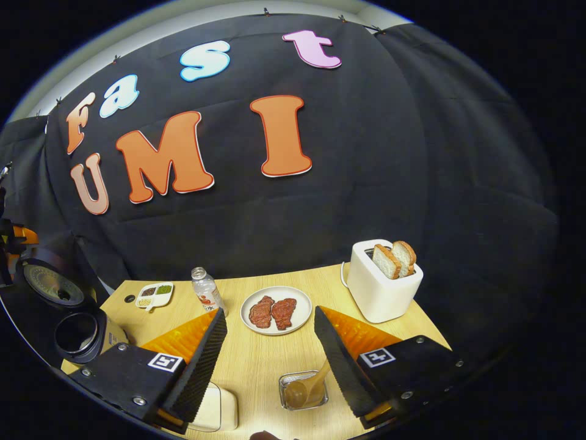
Of the divided condiment dish at (x=155, y=296) and the surface at (x=364, y=343), the more remote from the camera is the divided condiment dish at (x=155, y=296).
The real-world distance between the divided condiment dish at (x=155, y=296) and the small bottle at (x=207, y=292) is approximately 33.5 centimetres.
In this photo, of the small bottle at (x=207, y=292) and the surface at (x=376, y=139), the more distant one is the surface at (x=376, y=139).
